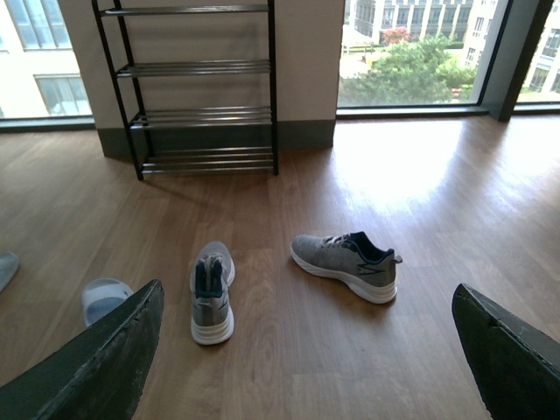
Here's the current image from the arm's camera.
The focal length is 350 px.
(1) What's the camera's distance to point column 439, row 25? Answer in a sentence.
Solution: In this image, the depth of point column 439, row 25 is roughly 165 cm.
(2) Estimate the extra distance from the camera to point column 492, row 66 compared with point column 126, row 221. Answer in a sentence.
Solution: From the camera, point column 492, row 66 is more distant than point column 126, row 221 by 69 cm.
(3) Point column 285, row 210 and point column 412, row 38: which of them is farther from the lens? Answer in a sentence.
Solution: Looking at point column 285, row 210 and point column 412, row 38, the one further back is point column 412, row 38.
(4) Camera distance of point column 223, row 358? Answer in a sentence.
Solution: Point column 223, row 358 is at a depth of 65 cm.
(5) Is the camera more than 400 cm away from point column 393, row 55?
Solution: no
